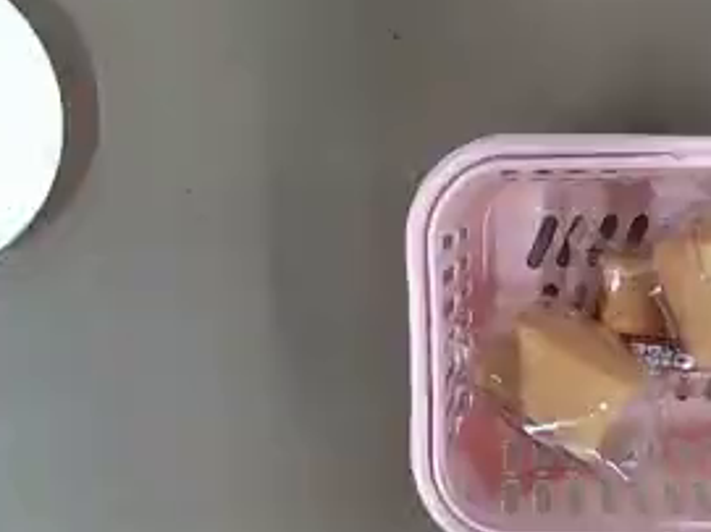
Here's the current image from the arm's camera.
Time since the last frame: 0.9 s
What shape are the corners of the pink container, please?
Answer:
The corners of the pink container are rounded.
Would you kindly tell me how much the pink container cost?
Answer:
Sorry, I can't tell from the photo.
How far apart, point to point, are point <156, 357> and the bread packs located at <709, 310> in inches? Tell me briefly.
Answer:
Roughly 13.5 inches.
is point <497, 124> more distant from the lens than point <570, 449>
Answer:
Yes
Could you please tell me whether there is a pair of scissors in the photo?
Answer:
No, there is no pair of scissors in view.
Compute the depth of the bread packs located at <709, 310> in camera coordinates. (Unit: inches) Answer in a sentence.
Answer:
That's 19.6 inches.
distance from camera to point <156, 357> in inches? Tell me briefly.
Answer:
About 25.9 inches from the camera.
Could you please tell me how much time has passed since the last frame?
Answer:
It has been 0.9 s since the last frame.
